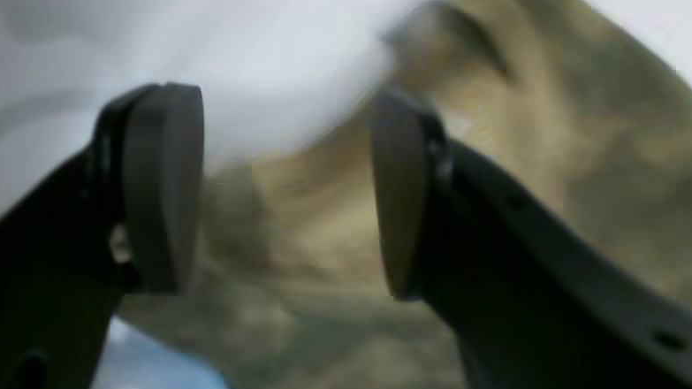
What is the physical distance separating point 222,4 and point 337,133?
77 millimetres

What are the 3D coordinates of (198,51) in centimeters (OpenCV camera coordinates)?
(-6.5, -6.3, 20.3)

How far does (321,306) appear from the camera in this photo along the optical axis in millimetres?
208

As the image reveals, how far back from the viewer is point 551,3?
0.246 meters

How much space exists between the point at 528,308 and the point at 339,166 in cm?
15.0

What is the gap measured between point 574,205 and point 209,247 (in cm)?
17.1

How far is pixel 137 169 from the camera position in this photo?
0.258ft

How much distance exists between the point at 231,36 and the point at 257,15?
0.016 m

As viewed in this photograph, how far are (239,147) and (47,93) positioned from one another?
85 millimetres

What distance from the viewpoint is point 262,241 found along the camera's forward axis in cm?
20.3

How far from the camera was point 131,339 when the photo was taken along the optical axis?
190mm

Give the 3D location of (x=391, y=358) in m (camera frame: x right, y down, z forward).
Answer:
(0.018, 0.069, 0.216)

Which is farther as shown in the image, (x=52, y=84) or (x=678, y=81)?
(x=678, y=81)

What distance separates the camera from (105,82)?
19.3 centimetres

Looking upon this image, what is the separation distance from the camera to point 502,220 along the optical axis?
7.4cm

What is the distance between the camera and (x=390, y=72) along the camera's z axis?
22.4 centimetres

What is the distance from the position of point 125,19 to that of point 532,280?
7.74 inches

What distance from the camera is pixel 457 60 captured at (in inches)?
9.13

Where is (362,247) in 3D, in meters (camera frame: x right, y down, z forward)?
(0.006, 0.022, 0.207)
